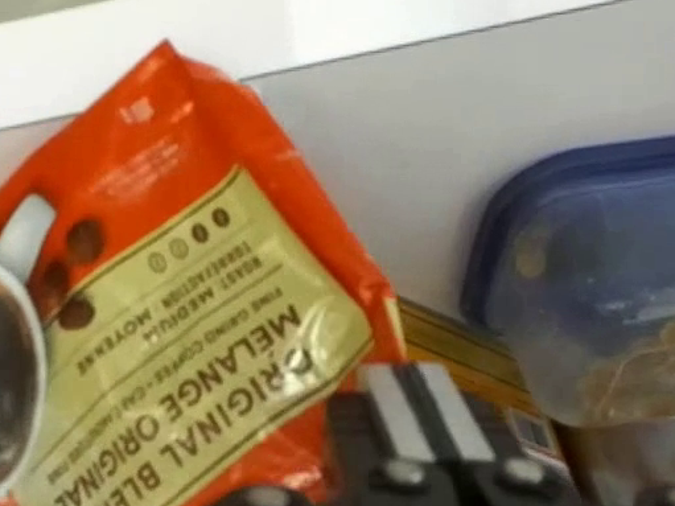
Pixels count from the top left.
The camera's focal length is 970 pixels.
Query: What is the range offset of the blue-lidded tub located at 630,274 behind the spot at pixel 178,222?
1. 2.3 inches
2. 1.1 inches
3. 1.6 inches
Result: 3.
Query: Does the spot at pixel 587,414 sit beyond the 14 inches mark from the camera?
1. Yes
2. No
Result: 2.
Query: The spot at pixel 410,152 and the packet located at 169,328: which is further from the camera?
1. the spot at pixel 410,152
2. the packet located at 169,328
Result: 1.
